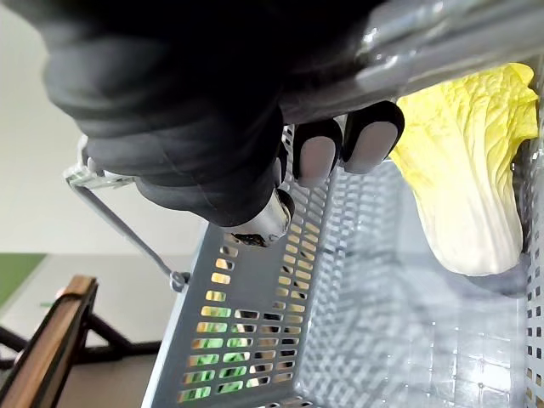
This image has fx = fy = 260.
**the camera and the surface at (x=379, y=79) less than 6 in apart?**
yes

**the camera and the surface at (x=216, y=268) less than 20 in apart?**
yes

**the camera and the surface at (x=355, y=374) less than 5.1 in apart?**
no

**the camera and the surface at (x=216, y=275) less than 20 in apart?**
yes

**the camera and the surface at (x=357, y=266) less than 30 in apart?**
yes

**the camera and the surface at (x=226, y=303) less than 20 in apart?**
yes

